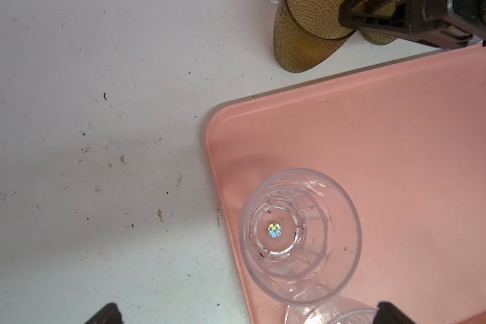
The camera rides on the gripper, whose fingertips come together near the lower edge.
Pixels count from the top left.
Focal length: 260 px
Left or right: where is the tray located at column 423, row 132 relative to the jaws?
I'd say right.
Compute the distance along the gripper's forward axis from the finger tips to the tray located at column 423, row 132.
The tray located at column 423, row 132 is 21.9 cm ahead.
